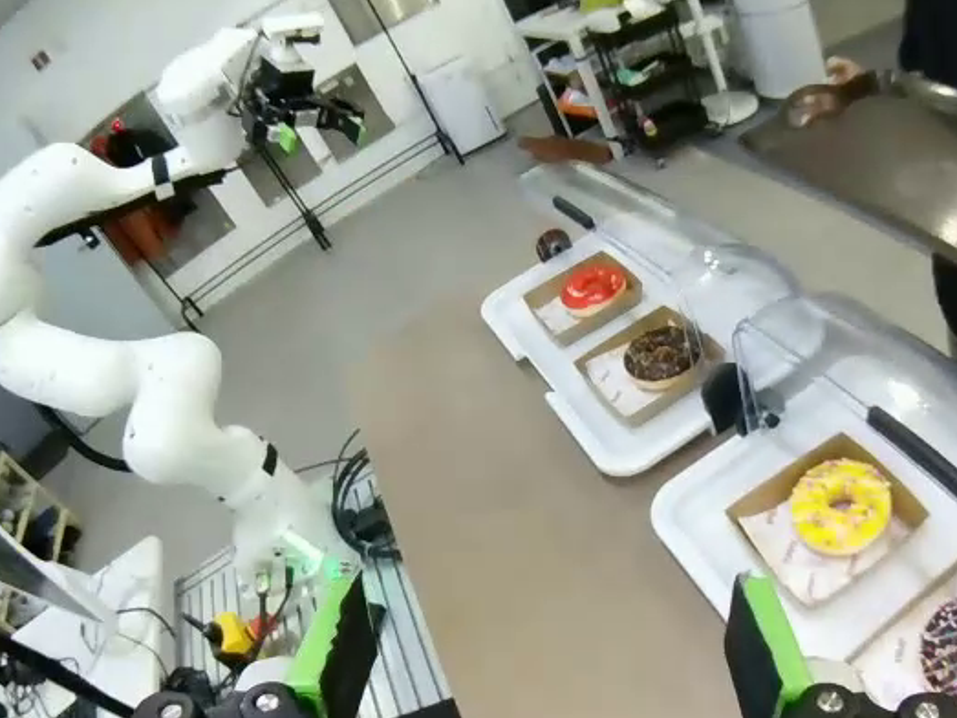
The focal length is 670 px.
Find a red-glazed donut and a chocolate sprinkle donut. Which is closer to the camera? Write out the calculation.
Red-glazed donut: pixel (593, 286), depth ≈ 90.8 cm
Chocolate sprinkle donut: pixel (663, 354), depth ≈ 75.7 cm
Comparison: 75.7 < 90.8
Closer: chocolate sprinkle donut
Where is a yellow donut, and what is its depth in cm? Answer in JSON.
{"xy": [840, 502], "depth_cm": 55.4}
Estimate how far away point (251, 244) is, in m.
3.96
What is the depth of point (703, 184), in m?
2.73
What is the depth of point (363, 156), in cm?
397.0
